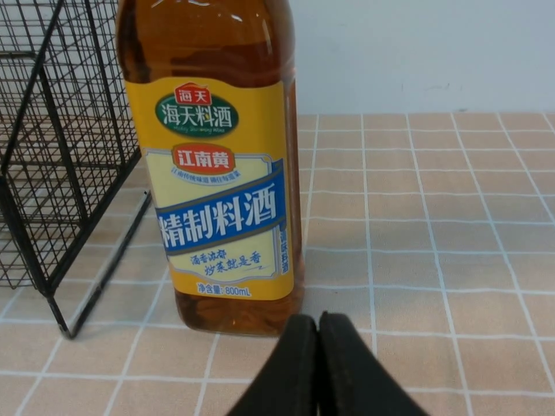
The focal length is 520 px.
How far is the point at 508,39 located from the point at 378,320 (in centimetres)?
37.0

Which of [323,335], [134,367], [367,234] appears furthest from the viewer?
[367,234]

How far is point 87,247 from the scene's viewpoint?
406 millimetres

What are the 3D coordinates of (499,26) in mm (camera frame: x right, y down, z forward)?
(229, -187, 538)

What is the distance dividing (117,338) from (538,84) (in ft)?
1.651

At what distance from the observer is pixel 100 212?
0.411 meters

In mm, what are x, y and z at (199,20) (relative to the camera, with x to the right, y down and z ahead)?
(-32, -79, 221)

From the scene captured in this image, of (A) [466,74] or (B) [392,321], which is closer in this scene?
(B) [392,321]

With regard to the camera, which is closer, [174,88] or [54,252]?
[174,88]

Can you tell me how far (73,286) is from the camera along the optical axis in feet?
1.221

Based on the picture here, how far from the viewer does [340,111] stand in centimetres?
60.7

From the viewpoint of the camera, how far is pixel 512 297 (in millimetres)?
348

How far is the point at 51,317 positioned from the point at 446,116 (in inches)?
17.49

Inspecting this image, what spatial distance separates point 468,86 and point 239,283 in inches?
15.87

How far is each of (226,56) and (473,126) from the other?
0.404 metres

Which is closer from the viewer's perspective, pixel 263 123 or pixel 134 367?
pixel 263 123

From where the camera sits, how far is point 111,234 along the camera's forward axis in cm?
41.9

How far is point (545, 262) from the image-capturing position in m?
0.375

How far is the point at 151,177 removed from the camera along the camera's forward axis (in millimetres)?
270

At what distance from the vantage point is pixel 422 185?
0.467 meters

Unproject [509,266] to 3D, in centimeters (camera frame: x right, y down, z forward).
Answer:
(16.7, 4.2, 37.3)

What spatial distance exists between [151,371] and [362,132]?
0.346m

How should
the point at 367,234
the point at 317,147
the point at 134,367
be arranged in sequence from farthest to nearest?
1. the point at 317,147
2. the point at 367,234
3. the point at 134,367
